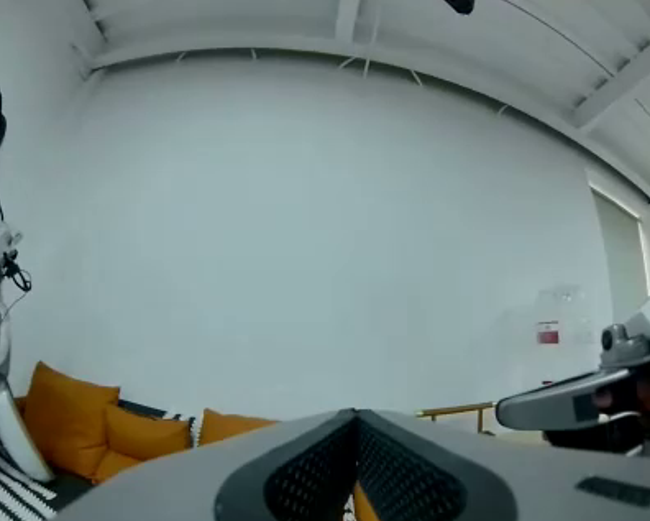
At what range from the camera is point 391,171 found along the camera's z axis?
49.63 inches

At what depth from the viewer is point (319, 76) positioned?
4.750 ft

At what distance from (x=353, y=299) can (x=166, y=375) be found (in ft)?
2.90

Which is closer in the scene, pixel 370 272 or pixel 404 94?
pixel 370 272

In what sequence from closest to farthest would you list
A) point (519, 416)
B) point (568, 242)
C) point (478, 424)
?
point (519, 416)
point (478, 424)
point (568, 242)

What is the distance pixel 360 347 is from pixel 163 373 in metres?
0.86

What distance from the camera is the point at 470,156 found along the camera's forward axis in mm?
1342

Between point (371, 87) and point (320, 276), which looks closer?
point (320, 276)

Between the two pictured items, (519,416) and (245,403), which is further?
(245,403)

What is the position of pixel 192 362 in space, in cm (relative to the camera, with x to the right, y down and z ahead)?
(-56.8, 41.8, 94.0)

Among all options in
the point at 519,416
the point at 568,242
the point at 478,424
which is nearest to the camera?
the point at 519,416

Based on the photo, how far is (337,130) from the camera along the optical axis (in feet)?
4.32

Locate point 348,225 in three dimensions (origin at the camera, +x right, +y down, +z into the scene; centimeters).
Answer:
(11.0, -16.4, 115.6)

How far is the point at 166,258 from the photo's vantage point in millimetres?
1061

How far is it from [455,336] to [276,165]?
1.22 metres

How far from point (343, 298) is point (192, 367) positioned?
2.343 feet

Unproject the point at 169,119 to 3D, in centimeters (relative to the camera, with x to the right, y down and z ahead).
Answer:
(-94.4, -86.1, 129.9)

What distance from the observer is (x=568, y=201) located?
1.33 metres

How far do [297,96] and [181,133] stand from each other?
710mm

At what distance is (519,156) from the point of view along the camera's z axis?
4.571 feet

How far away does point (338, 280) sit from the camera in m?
1.08

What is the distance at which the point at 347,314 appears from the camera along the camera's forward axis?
3.410 feet

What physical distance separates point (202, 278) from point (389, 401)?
3.220ft
